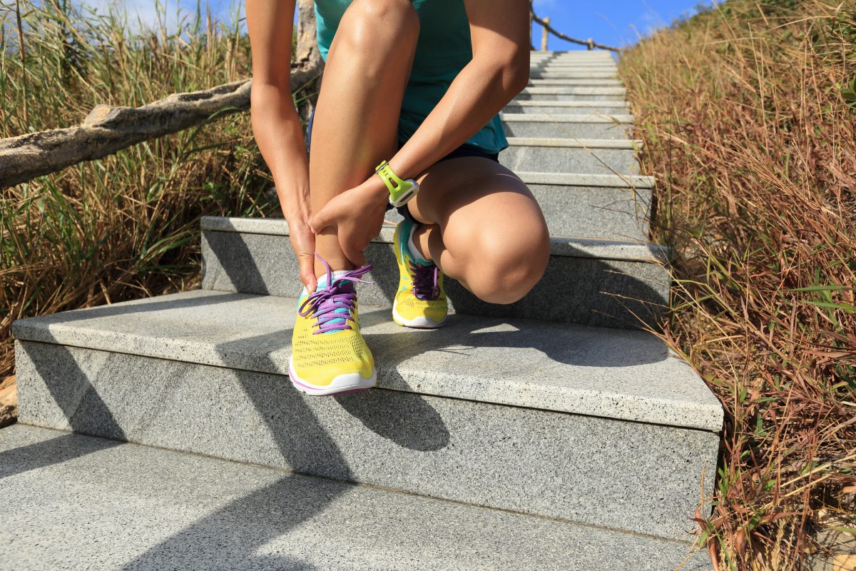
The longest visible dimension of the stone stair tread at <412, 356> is 35.6 in.
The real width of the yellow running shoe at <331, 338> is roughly 3.4 in.
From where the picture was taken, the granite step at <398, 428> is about 43.6 in away.
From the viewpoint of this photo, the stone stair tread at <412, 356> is 45.2 in away.
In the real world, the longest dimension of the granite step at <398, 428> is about 35.0 in.
